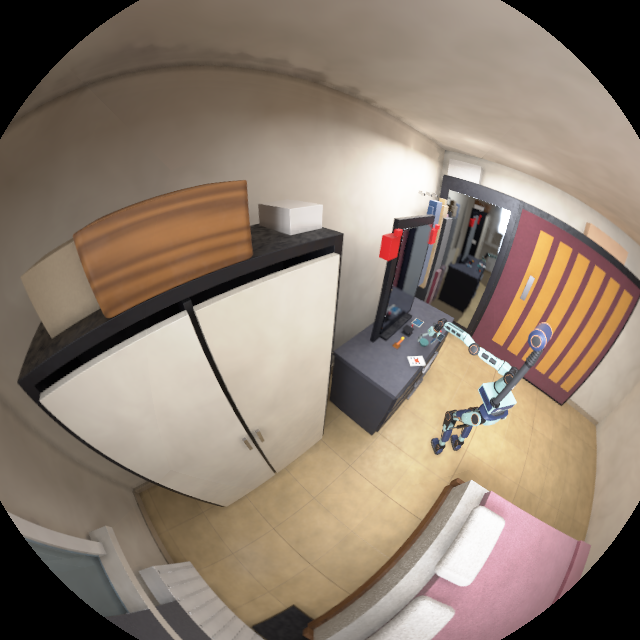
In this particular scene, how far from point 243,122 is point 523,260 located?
315.5cm

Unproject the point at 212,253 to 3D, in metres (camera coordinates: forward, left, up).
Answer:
(0.493, 0.269, 0.166)

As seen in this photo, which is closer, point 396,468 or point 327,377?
point 327,377

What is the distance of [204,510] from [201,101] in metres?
2.739

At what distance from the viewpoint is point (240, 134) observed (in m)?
0.745

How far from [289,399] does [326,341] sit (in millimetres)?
353

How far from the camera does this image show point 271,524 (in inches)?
48.49

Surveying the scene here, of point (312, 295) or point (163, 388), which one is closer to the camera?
point (163, 388)

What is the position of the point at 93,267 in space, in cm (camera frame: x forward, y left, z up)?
(28.1, 47.7, 11.1)

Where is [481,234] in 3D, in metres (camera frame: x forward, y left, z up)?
(2.197, -2.101, 1.112)

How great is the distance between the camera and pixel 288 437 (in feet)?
4.299

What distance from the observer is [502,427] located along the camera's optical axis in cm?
181.9

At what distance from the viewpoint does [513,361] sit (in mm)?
2414

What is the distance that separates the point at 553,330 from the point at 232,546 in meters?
4.270

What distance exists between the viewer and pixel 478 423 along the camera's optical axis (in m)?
1.204

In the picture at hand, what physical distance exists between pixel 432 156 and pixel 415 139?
57.9cm

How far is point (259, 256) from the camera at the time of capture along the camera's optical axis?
60.0 centimetres

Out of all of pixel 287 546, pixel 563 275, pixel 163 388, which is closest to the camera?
pixel 163 388

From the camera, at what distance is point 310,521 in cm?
127.9

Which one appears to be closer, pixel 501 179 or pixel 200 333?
pixel 200 333

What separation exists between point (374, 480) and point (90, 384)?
6.814ft

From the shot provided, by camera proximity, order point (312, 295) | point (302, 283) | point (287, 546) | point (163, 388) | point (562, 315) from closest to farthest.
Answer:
point (163, 388) < point (302, 283) < point (312, 295) < point (287, 546) < point (562, 315)

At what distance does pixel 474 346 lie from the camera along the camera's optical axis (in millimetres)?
1335
